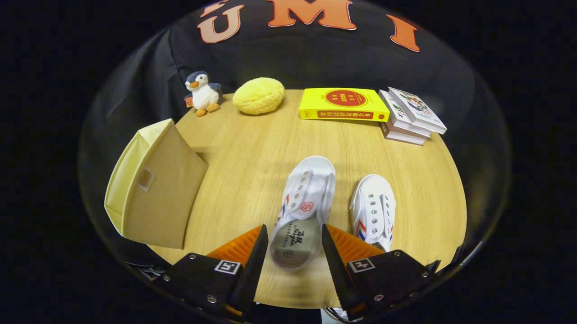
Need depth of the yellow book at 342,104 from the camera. 14.7 in
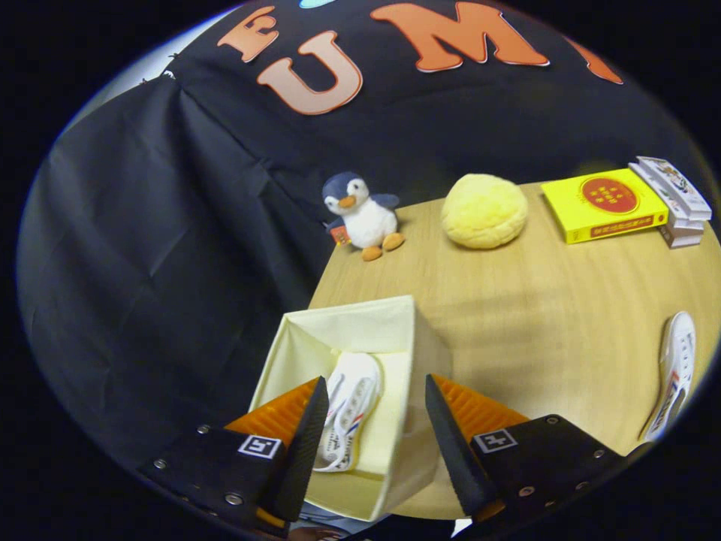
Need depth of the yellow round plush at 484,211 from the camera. 14.5 in
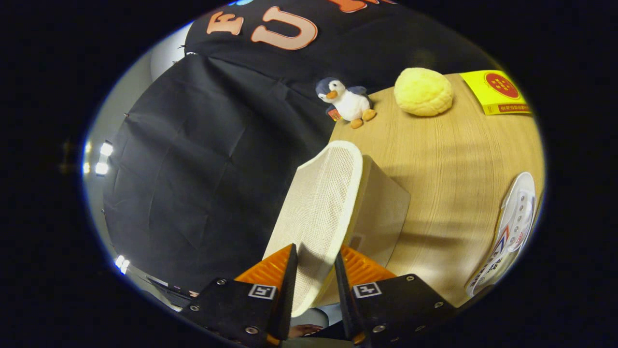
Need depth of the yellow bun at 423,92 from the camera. 9.7 in
